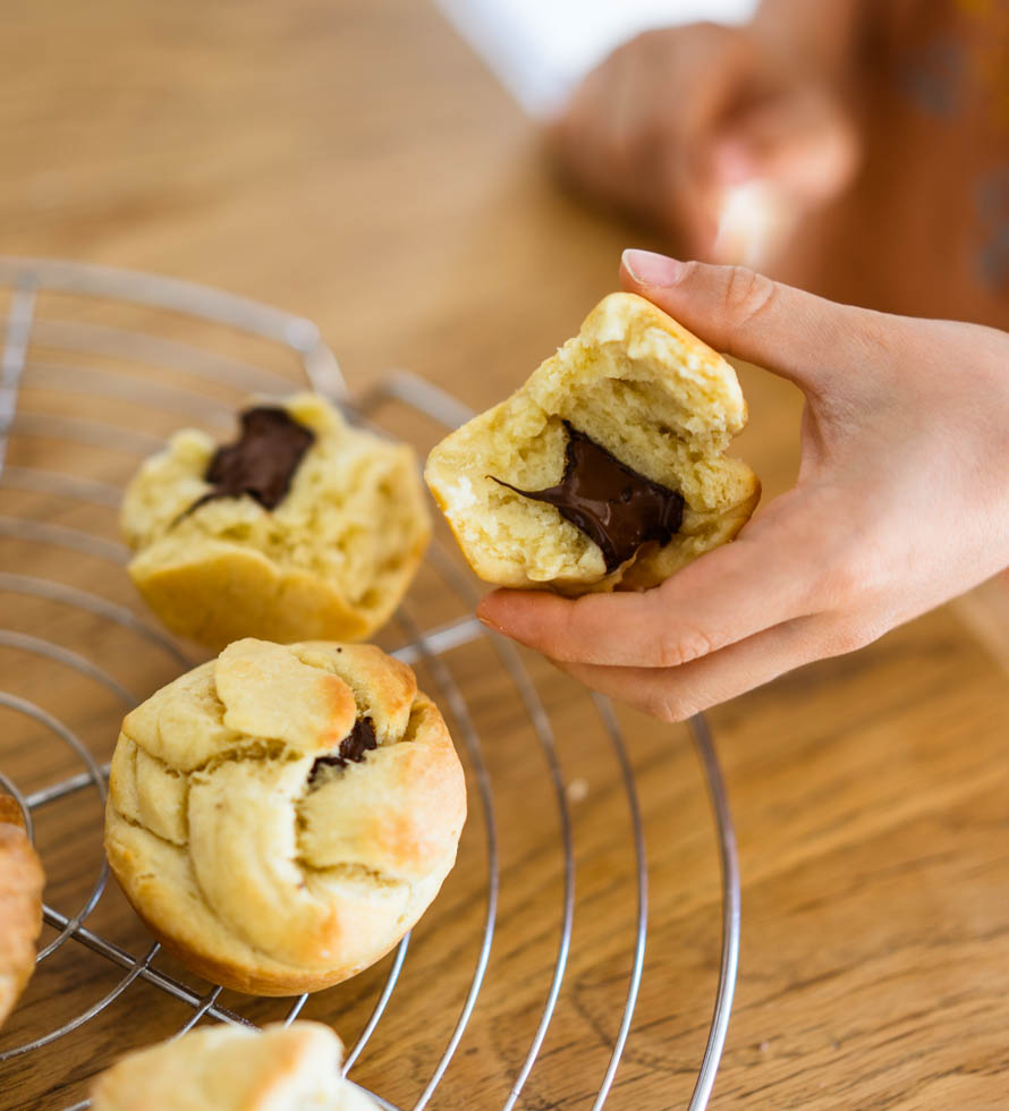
Range to the pastry on cooling rack seen at x=282, y=813? Use a full sentence.
Relative to the camera, the pastry on cooling rack seen at x=282, y=813 sits at a depth of 0.239 m.
How far away from the viewer does the point at x=92, y=650 sit? Use a full sentence.
The point at x=92, y=650 has a depth from the camera of 0.306 m.
How far does the point at x=204, y=917 lie from the point of view of this shot? Use a full sentence.
The camera sees the point at x=204, y=917 at a depth of 0.240 m.
Let me know the depth of the point at x=795, y=781. Use a full sentence.
The camera sees the point at x=795, y=781 at a depth of 0.305 m.
